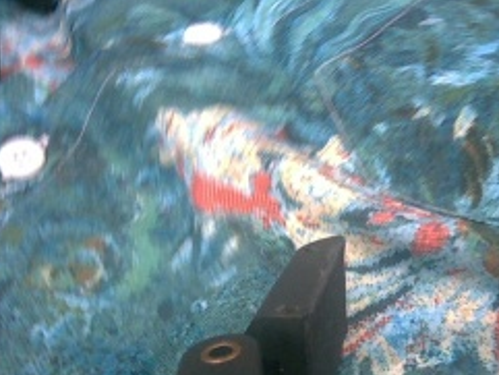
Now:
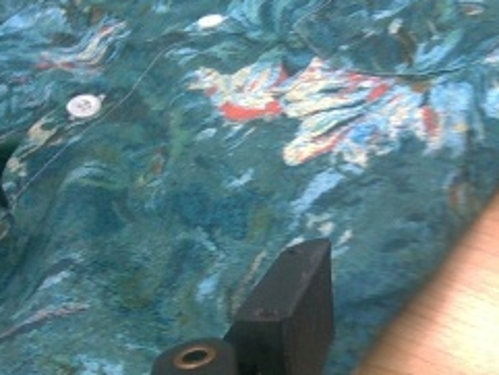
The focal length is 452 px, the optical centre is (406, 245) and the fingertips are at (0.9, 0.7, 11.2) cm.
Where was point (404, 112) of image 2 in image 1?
[469, 311]
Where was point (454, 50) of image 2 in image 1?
out of view
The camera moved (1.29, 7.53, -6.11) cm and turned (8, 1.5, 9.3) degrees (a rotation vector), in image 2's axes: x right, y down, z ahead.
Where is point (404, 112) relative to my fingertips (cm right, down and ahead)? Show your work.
In image 1: (469, 311)
Lens distortion: small
Without the rotation = (469, 311) rotated by (-8, -1.5, -9.3) degrees = (474, 366)
Disparity in y = 366 − 112 = 254 px
Pixels from centre = 366 − 245 = 121 px
Depth = (focal length × move down − pixels from centre × move ahead) ÷ disparity = (452 × 7.53 − 121 × (-6.11)) ÷ 254 = (3403.56 − (-739.31)) ÷ 254 = 4142.87 ÷ 254 = 16.3 cm
Right of the camera = (x − centre x) × depth ÷ focal length = (404 − 406) × 16.3 ÷ 452 = -0.1 cm
Down from the camera = (y − centre y) × depth ÷ focal length = (112 − 245) × 16.3 ÷ 452 = -4.8 cm
From the fingertips = (right, down, depth) − fingertips = (-0.1, -4.8, 16.3) − (0.9, 0.7, 11.2) = (-1.0, -5.5, 5.1) cm
Would closing now pinch that exact spot? no
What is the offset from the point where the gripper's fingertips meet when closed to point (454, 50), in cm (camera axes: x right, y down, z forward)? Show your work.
In image 1: out of view, so can't triangulate
Depth ≈ 18.3 cm
Right of the camera = (x − centre x) × depth ÷ focal length = (454 − 406) × 18.3 ÷ 452 = 1.9 cm
Down from the camera = (y − centre y) × depth ÷ focal length = (50 − 245) × 18.3 ÷ 452 = -7.9 cm
From the fingertips = (right, down, depth) − fingertips = (1.9, -7.9, 18.3) − (0.9, 0.7, 11.2) = (1.0, -8.6, 7.1) cm
Would closing now pinch that exact spot? no
